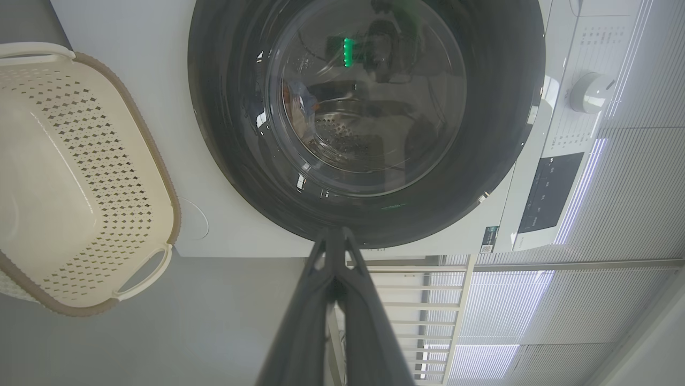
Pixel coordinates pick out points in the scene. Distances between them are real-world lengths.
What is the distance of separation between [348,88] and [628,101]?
55.2 cm

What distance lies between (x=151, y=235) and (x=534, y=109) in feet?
2.019

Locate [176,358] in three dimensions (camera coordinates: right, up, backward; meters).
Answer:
(-0.399, -0.361, -0.602)

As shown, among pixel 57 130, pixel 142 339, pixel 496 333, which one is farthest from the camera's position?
pixel 496 333

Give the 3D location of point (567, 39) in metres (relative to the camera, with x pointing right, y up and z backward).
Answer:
(0.296, 0.223, -0.330)

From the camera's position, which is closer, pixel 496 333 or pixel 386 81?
pixel 386 81

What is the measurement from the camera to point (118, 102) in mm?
358

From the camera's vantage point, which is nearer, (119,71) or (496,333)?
(119,71)

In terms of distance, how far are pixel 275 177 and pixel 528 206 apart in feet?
1.470

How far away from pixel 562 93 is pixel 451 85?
0.160 meters

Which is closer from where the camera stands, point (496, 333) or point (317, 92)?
point (317, 92)

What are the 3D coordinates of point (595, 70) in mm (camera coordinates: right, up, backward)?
(351, 191, -345)

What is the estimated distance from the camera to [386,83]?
0.381m

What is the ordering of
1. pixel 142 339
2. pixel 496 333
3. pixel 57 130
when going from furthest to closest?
pixel 496 333
pixel 142 339
pixel 57 130

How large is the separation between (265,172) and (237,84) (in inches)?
5.45

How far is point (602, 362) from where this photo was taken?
2.937 feet

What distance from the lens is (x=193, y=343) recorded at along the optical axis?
66.5 centimetres

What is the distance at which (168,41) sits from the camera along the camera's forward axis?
36.3 centimetres

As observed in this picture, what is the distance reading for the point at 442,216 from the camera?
0.437 meters

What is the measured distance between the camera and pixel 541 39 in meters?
0.304

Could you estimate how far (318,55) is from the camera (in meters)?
0.369

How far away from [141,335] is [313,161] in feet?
1.639

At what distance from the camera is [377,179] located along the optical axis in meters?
0.451
